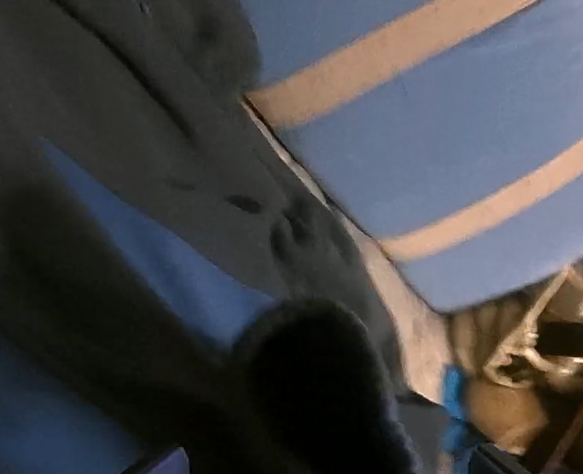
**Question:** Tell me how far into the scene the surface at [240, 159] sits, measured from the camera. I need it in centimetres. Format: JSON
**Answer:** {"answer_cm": 35.3}

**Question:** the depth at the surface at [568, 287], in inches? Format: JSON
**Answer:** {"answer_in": 25.4}

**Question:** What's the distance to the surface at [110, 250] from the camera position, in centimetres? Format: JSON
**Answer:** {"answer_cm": 24.5}

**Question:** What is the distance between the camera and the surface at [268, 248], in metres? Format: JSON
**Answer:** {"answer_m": 0.359}

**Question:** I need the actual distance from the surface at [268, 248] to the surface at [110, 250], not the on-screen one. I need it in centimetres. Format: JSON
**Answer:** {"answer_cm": 13.4}

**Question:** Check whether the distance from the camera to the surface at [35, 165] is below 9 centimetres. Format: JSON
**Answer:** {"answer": false}

